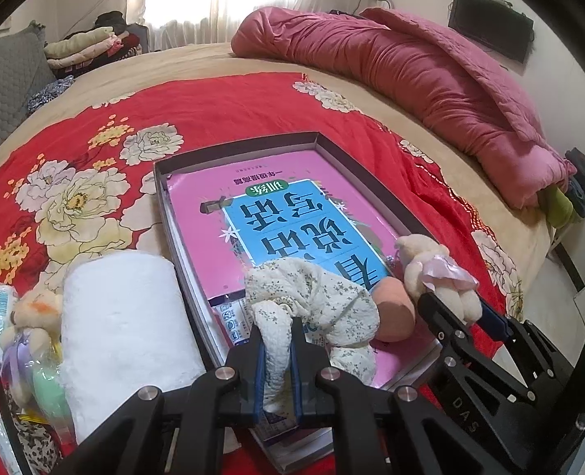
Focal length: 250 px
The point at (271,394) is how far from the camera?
The point at (271,394) sits about 0.096 metres away.
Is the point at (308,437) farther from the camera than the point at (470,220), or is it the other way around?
The point at (470,220).
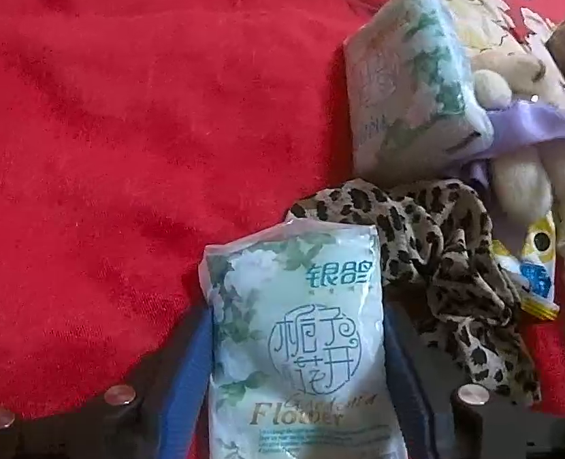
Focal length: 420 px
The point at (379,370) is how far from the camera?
The point at (379,370) sits about 0.101 metres away.
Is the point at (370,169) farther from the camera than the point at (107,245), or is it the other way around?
The point at (370,169).
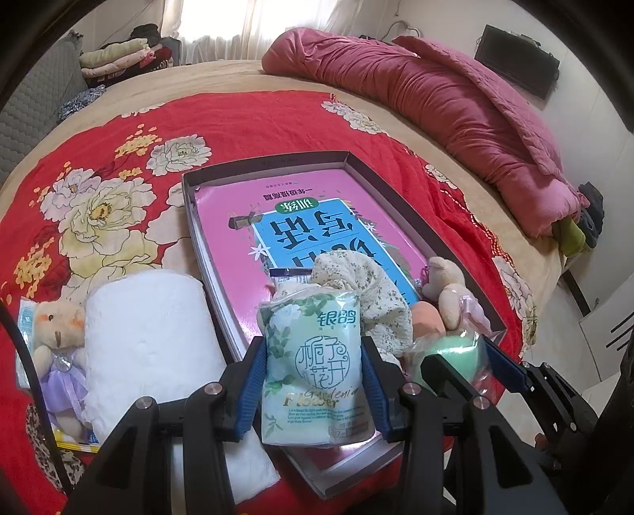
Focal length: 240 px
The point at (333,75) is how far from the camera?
The point at (333,75) sits about 0.698 metres away.
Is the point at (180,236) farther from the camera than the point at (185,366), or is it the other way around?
The point at (180,236).
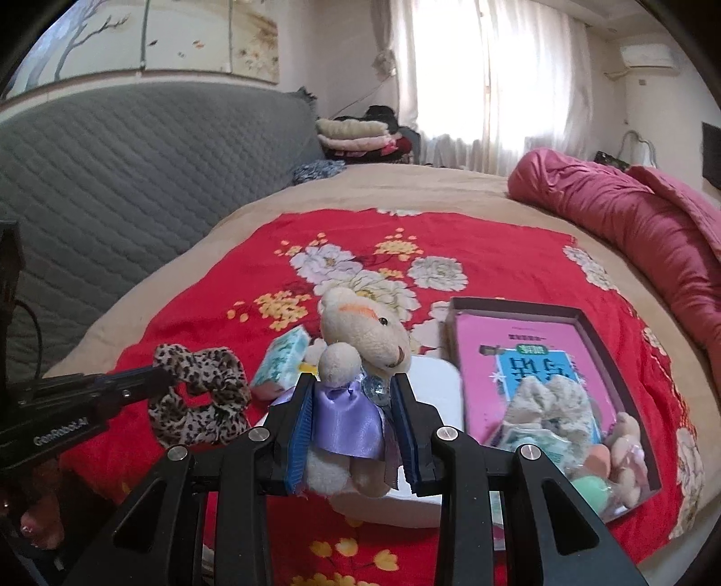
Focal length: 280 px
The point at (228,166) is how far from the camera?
The point at (228,166) sits about 0.862 metres away.
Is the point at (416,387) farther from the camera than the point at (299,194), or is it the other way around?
The point at (299,194).
